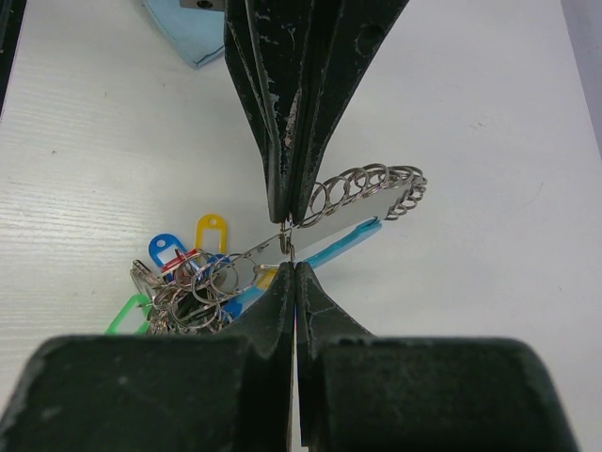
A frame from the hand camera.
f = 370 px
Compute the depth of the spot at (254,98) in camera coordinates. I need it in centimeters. Its depth is about 15.1 centimeters.
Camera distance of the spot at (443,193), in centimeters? Depth: 38.0 centimeters.
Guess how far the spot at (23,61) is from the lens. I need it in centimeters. I'd say 25.6 centimeters.
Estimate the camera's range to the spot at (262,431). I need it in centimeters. Depth: 5.2 centimeters.
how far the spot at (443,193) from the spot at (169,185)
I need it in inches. Approximately 10.5 inches.
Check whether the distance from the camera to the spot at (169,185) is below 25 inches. yes
